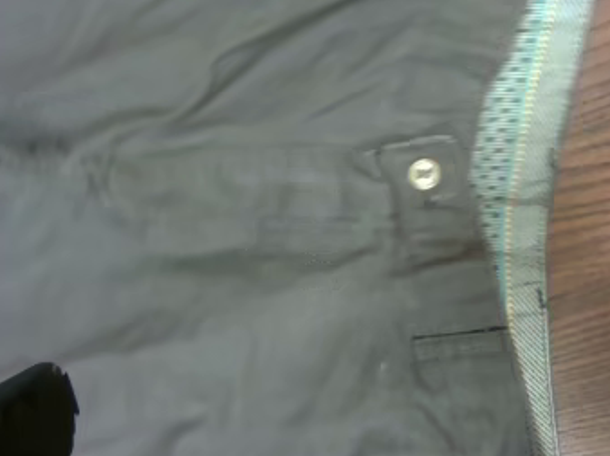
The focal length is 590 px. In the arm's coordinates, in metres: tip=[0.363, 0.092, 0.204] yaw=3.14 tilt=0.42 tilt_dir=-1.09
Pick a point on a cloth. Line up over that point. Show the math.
Cloth: at (168, 49)
Going straight down, the gripper lands at: (431, 227)
Error right in the picture ≈ -0.150 m
Error up in the picture ≈ 0.096 m
Picture right, in the arm's axes = (cos(yaw), sin(yaw)) = (cos(3.14), sin(3.14)) = (-1.000, 0.002)
Picture up, in the arm's axes = (-sin(yaw), cos(yaw)) = (-0.002, -1.000)
Move = error right * picture right + error up * picture up = -0.150 * (-1.000, 0.002) + 0.096 * (-0.002, -1.000) = (0.150, -0.096) m
Goal = tip + move = (0.363, 0.092) + (0.150, -0.096) = (0.513, -0.004) m
Length of the move = sqrt(0.150^2 + (-0.096)^2) = 0.178 m
Lined up before the move (within 0.02 m)? 0.178 >= 0.02, so no
